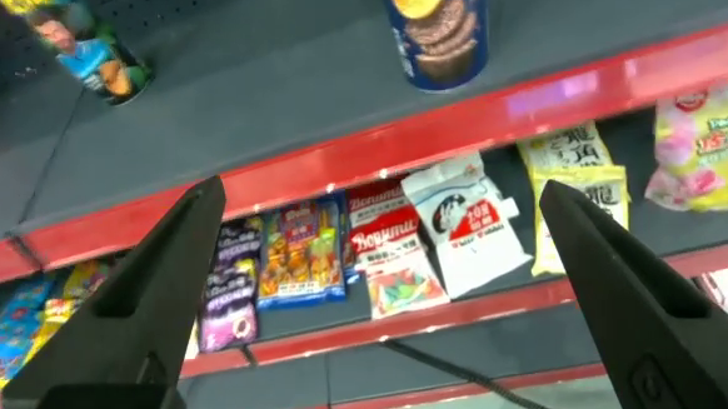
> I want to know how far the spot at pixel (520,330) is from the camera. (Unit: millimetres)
948 millimetres
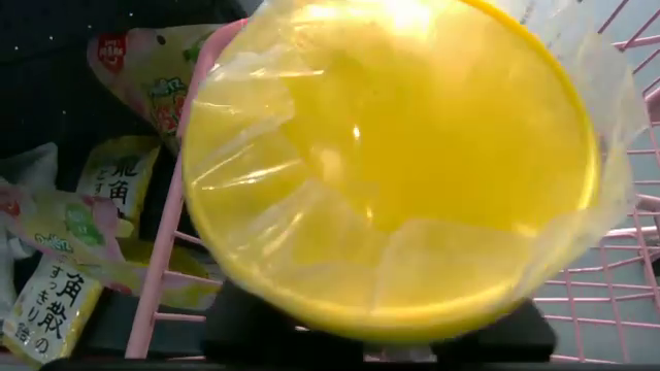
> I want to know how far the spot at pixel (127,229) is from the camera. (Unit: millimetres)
418 millimetres
